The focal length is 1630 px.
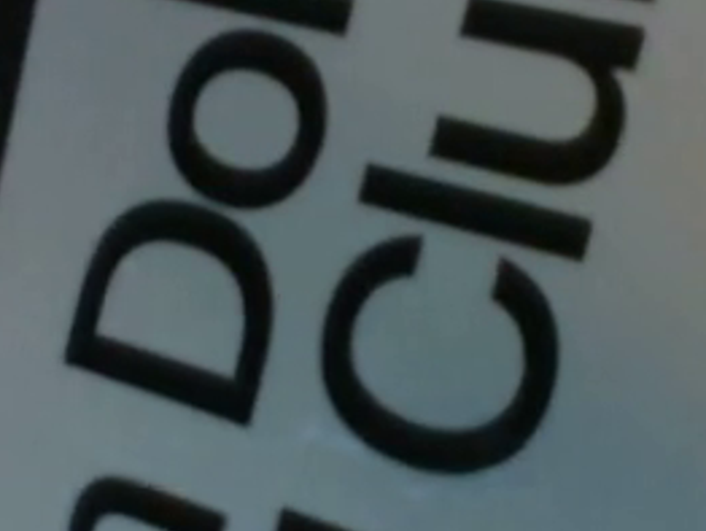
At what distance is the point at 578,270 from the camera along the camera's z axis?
0.153 metres

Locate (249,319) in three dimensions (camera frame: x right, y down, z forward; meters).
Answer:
(-0.010, 0.005, 0.165)

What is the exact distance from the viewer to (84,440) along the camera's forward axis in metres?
0.172

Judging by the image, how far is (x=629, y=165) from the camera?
0.152 metres

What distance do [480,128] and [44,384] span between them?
5.5 cm

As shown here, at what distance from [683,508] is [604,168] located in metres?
0.032

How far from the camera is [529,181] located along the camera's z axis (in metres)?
0.155

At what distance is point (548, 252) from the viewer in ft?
0.506

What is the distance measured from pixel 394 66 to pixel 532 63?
1.4 cm

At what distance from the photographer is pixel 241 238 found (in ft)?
0.545

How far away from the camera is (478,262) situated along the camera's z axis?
157 mm

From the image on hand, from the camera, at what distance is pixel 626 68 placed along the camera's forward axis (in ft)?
0.501

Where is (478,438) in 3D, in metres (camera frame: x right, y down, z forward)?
(0.012, 0.016, 0.155)

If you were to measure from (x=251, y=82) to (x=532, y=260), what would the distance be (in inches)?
1.37

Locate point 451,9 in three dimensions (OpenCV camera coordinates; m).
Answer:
(0.009, -0.024, 0.160)

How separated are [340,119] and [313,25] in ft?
0.033

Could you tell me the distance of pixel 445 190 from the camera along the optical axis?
15.8cm
